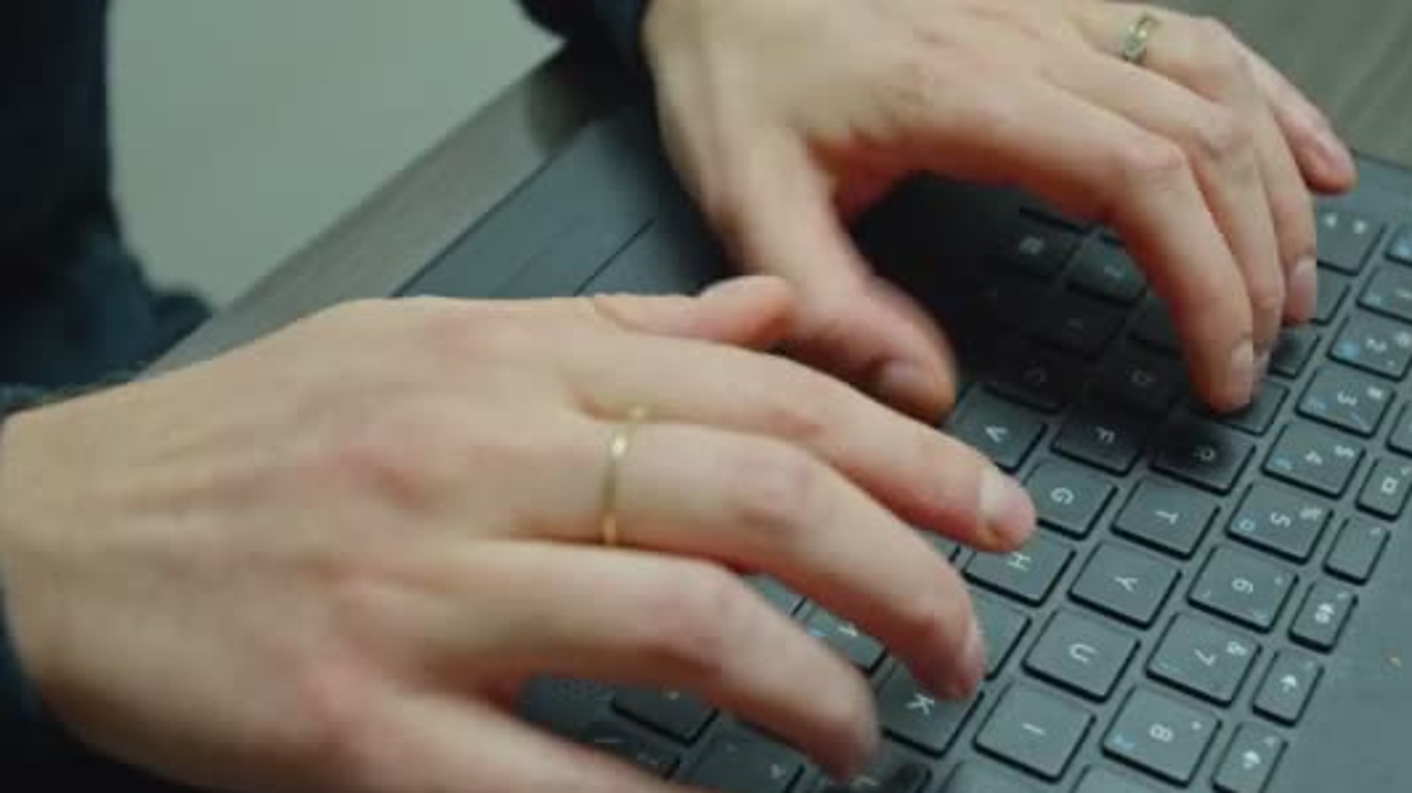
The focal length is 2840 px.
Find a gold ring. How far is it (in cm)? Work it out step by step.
Position in the image: (614, 473)
Endpoints: (603, 542), (635, 407)
Span in pixels = sqrt((635 - 603)^2 + (542 - 407)^2) = 139 px
Actual span: about 1.9 cm
Depth = focal length * actual span / span in pixels = 2840 * 1.9 / 139 = 38.8 cm
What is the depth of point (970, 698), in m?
0.411
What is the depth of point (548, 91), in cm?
54.3
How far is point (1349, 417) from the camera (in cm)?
45.6
